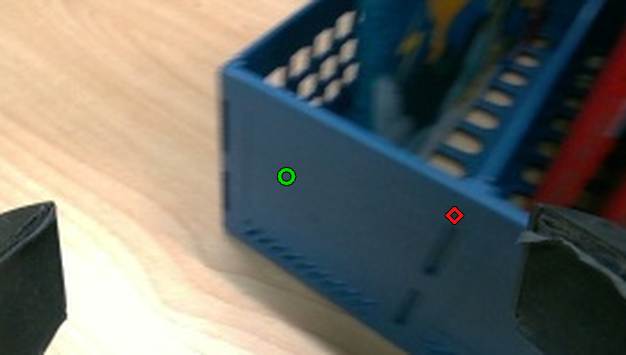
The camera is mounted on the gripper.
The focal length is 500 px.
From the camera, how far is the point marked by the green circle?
17.1 cm from the camera.
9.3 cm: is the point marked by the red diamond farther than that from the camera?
yes
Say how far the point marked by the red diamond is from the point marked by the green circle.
Somewhere around 5.7 cm.
